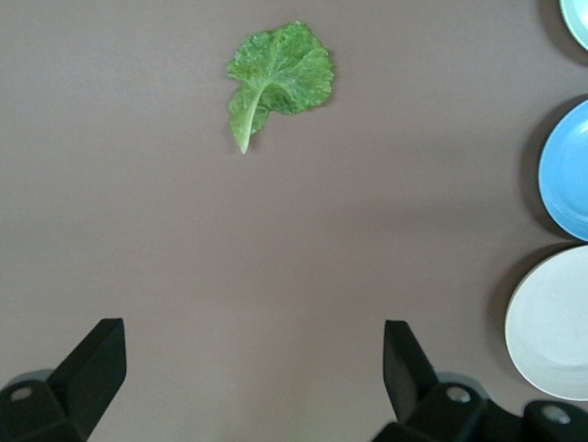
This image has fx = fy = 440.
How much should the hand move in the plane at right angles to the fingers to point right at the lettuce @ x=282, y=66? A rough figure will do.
right: 1 cm; up: 17 cm

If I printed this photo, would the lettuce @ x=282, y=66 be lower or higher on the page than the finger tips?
higher

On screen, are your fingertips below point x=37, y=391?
nope

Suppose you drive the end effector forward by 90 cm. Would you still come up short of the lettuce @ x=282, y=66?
nope

